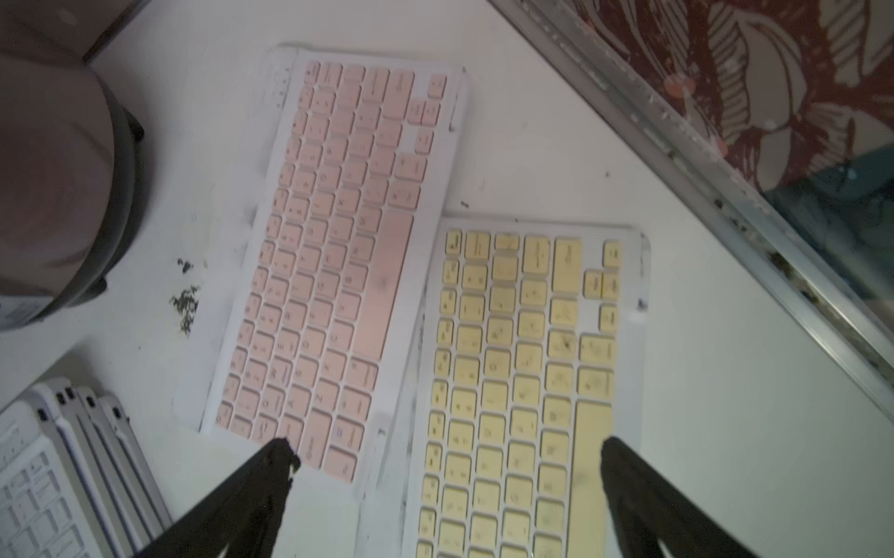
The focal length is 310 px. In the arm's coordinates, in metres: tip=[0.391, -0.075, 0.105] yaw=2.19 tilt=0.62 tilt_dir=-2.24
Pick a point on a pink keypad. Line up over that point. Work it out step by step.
Pink keypad: at (318, 307)
Going straight down, the gripper lands at: (476, 387)
Offset right in the image ≈ -0.103 m
Offset up in the image ≈ 0.044 m
Image right, in the arm's axes = (cos(yaw), sin(yaw)) = (cos(2.19), sin(2.19)) = (-0.580, 0.814)
Image up, in the arm's axes = (-sin(yaw), cos(yaw)) = (-0.814, -0.580)
Move = offset right × image right + offset up × image up = -0.103 × (-0.580, 0.814) + 0.044 × (-0.814, -0.580) = (0.024, -0.109) m
Goal = tip + move = (0.391, -0.075) + (0.024, -0.109) = (0.415, -0.184) m
Distance to move = √(0.024² + (-0.109)²) = 0.112 m
Lined up before the move (within 0.02 m)? 0.112 ≥ 0.02, so no
